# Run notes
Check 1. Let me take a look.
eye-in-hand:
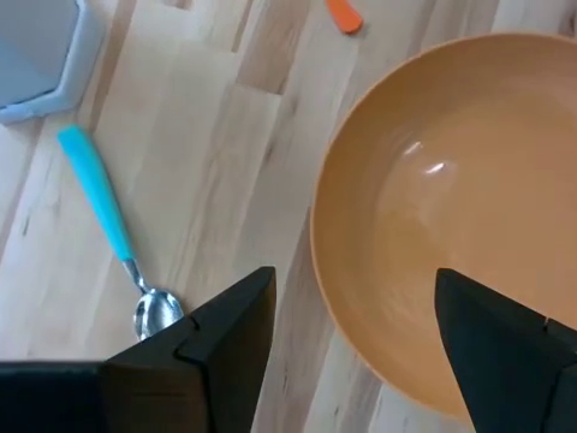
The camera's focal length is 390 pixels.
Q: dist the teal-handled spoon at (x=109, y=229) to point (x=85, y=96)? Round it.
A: 11 cm
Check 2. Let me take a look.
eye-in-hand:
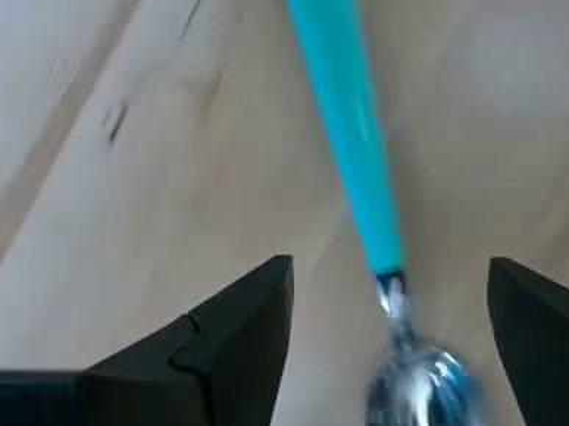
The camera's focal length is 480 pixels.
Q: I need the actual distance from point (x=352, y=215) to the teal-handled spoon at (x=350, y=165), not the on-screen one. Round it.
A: 2 cm
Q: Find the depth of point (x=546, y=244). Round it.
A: 14 cm
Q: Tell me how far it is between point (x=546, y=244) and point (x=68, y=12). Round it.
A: 17 cm
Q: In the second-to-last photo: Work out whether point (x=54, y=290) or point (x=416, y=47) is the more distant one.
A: point (x=54, y=290)
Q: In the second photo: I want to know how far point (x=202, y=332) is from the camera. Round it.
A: 7 cm
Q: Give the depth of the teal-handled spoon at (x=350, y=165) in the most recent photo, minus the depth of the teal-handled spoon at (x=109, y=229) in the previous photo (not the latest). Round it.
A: -16 cm
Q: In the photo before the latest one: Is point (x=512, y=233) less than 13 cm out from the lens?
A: no
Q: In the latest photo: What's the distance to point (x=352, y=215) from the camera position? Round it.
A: 15 cm
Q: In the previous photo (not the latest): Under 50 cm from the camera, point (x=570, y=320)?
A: yes
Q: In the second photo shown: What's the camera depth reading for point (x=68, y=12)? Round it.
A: 16 cm
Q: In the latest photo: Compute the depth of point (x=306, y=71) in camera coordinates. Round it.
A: 15 cm
